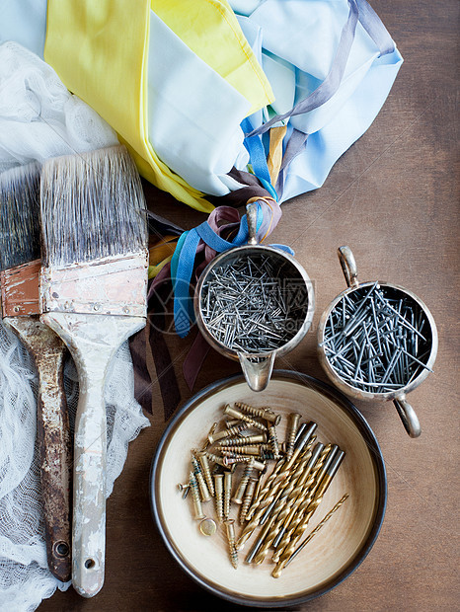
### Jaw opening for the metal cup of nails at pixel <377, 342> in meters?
0.077 m

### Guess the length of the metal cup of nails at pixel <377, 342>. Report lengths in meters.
0.132 m

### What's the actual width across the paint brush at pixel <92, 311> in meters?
0.069 m

